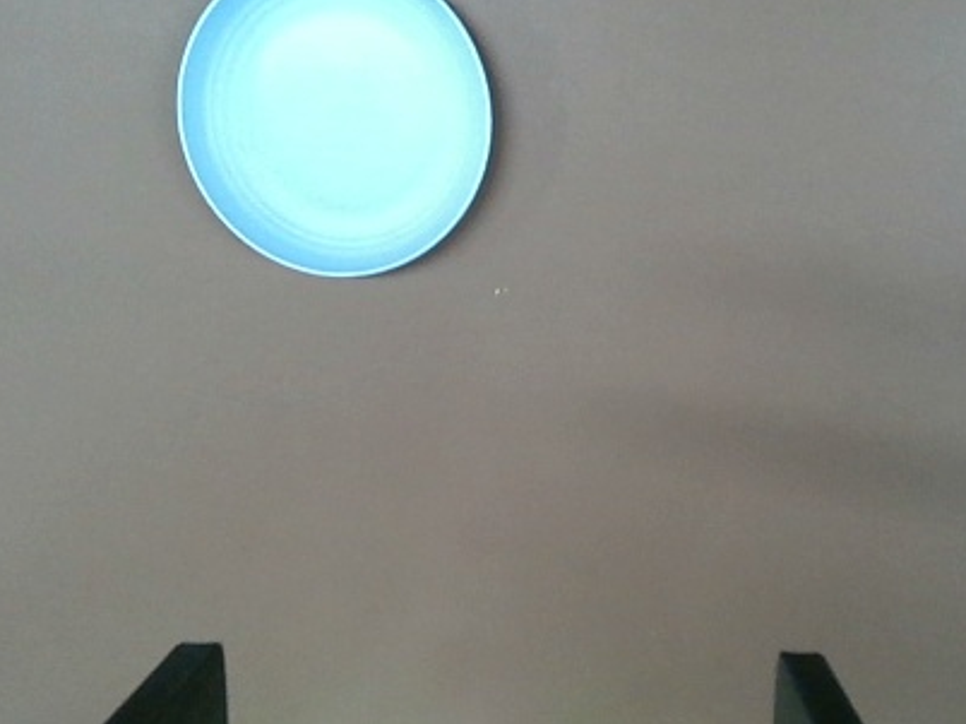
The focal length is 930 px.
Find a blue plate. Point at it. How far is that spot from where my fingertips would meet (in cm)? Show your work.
Where the fingertips would meet: pixel (501, 706), depth ≈ 16.4 cm
Blue plate: pixel (337, 126), depth ≈ 59.8 cm
Forward = object depth - fingertip depth = 59.8 - 16.4 = 43.4 cm
Right of the fingertips ≈ -13.3 cm
Down from the fingertips ≈ -20.8 cm
Straight-line distance = √(forward² + right² + down²) = √(43.4² + (-13.3)² + (-20.8)²) = 49.9 cm
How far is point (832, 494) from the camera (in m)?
0.652
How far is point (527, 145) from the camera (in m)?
0.601
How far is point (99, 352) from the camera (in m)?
0.656
